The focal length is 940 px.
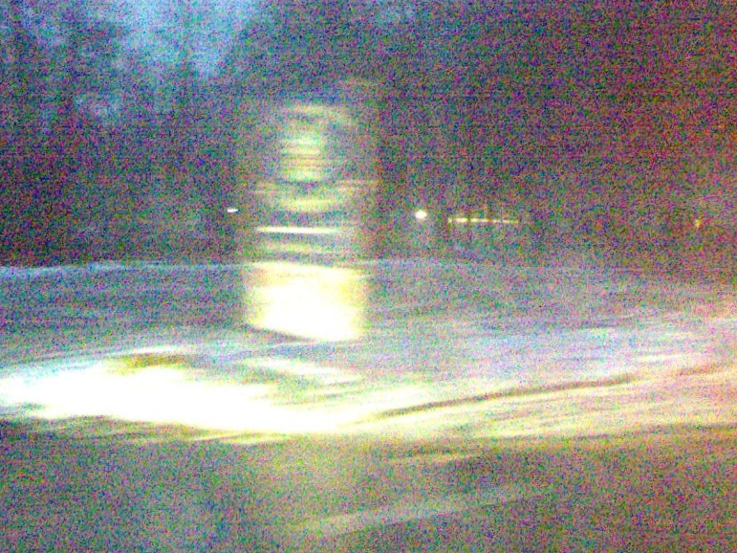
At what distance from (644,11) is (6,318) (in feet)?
78.7

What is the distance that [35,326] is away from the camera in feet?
41.2

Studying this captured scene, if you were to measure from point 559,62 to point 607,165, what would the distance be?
6.81 m

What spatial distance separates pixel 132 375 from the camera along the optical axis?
27.2ft

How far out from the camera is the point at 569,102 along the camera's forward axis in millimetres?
35919

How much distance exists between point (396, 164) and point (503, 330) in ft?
145

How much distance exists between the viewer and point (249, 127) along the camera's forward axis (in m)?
9.10

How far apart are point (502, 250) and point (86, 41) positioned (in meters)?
21.7

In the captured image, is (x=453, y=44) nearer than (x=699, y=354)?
No

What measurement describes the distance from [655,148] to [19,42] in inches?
1042

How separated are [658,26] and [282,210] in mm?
26024

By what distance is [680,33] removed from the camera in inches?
1238

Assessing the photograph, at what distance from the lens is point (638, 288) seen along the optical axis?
20.1 meters

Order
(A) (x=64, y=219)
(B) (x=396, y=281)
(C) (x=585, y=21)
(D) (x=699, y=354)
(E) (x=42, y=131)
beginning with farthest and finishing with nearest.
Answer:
(A) (x=64, y=219)
(E) (x=42, y=131)
(C) (x=585, y=21)
(B) (x=396, y=281)
(D) (x=699, y=354)

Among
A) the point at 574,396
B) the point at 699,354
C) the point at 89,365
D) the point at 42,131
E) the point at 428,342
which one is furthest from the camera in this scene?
the point at 42,131

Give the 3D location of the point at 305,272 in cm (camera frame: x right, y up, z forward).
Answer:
(-59, 4, 863)

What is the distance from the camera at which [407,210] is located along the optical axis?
50292mm

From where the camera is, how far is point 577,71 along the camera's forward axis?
35.8 meters

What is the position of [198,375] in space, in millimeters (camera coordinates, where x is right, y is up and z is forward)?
(-1456, -805, 7979)

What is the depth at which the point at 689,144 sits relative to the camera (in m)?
35.7

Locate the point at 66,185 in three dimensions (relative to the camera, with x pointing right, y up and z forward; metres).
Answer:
(-16.58, 4.76, 49.93)

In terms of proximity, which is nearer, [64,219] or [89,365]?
[89,365]
